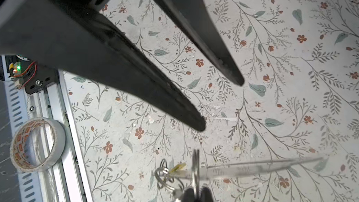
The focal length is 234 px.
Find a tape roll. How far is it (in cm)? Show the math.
Position in the image: (60, 142)
Endpoints: (10, 145), (66, 143)
Span in the image = √((66 - 10)² + (145 - 143)²) = 56 px
Physical span ≈ 9.9 cm
Distance from the camera = focal length · physical span / span in the image = 234 · 9.9 / 56 = 41.4 cm
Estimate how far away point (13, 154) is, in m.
0.427
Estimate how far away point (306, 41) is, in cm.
44.5
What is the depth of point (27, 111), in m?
0.478
